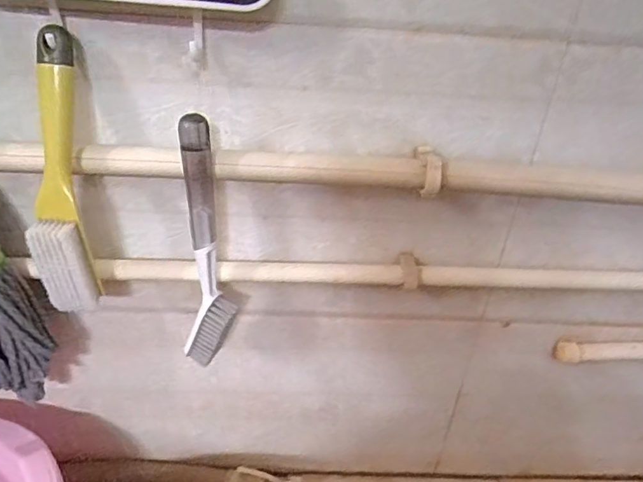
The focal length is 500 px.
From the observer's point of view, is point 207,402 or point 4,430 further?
point 207,402

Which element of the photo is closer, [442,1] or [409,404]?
[442,1]

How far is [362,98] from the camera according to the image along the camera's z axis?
0.43m

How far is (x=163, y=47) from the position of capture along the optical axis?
39.5 cm

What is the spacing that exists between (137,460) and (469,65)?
2.078 ft

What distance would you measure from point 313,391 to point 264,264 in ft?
0.71

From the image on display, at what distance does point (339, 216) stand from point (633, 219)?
0.980ft

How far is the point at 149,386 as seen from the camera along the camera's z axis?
2.039 feet

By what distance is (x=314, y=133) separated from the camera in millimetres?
444

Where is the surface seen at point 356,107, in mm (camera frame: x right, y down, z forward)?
(30, -114, 429)

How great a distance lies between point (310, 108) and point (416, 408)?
42.9 cm

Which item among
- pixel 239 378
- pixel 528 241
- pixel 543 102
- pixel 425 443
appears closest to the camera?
pixel 543 102

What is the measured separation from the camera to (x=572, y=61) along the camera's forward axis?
411mm

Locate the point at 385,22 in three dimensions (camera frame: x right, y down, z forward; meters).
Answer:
(0.050, -0.171, 0.394)

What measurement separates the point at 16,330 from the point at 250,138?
0.874 ft

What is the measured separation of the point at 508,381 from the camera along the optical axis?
64.2cm

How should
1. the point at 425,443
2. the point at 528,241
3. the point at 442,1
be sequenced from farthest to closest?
the point at 425,443 → the point at 528,241 → the point at 442,1

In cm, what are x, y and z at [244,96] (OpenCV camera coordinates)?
(-6.5, -12.1, 42.2)

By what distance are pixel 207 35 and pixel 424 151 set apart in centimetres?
20.2

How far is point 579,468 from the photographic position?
739 mm

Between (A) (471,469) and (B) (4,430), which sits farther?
(A) (471,469)

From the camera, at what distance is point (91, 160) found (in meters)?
0.42

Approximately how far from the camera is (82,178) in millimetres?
457
